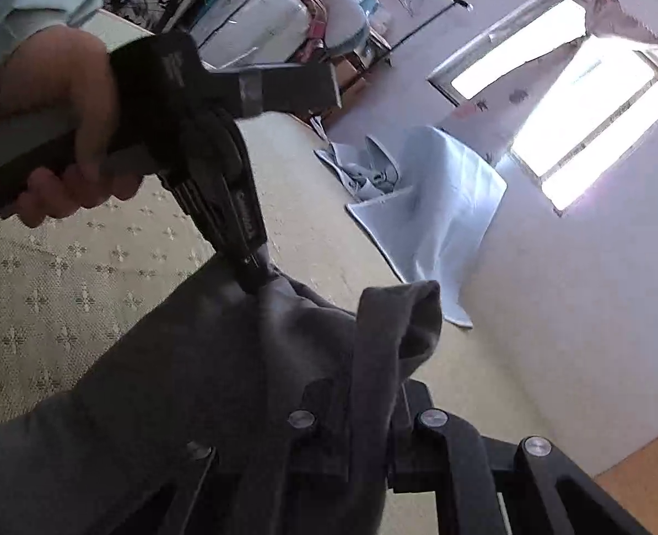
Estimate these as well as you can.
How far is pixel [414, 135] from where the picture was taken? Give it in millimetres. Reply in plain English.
The z-distance from the camera to pixel [414, 135] is 1111 millimetres.
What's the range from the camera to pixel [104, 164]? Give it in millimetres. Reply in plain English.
Along the camera's viewing axis, pixel [104, 164] is 110 millimetres out.
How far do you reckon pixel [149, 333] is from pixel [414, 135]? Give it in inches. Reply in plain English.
Pixel [149, 333] and pixel [414, 135] are 45.1 inches apart.
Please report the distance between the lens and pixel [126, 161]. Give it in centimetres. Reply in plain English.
From the viewpoint of this photo, pixel [126, 161] is 11.7 centimetres away.
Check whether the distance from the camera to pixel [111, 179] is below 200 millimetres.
Yep
